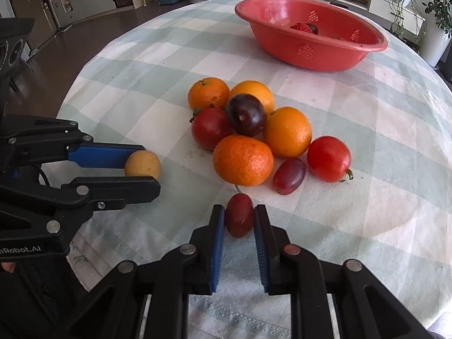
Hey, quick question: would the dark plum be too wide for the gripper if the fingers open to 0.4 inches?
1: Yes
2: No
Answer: 1
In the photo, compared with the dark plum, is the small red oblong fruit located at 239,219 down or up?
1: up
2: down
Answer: 2
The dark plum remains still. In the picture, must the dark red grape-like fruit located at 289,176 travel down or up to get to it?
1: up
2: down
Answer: 1
